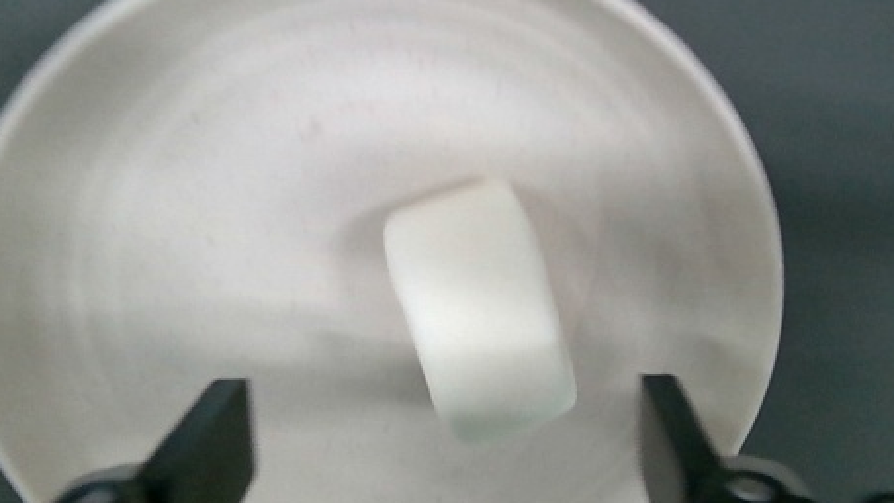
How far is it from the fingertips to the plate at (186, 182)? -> About 0.086 m.
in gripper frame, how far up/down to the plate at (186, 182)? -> Up: 0.052 m.
